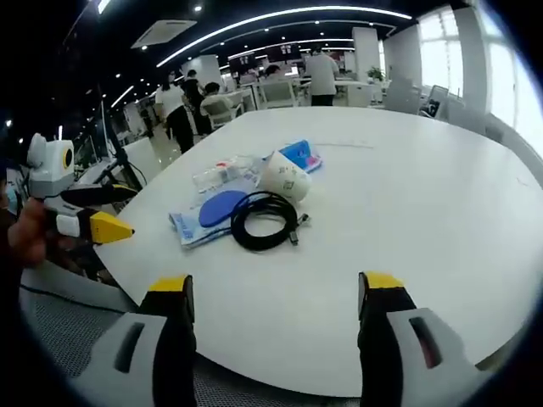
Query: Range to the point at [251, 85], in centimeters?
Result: 306.7 centimeters
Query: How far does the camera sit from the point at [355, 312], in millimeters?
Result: 162 millimeters
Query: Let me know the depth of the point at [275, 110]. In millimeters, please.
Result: 1028 millimeters
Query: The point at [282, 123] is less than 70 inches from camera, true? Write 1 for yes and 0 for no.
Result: 1
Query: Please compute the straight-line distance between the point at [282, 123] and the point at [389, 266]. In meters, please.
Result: 0.729 meters
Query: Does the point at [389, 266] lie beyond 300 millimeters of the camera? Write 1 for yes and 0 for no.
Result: 0
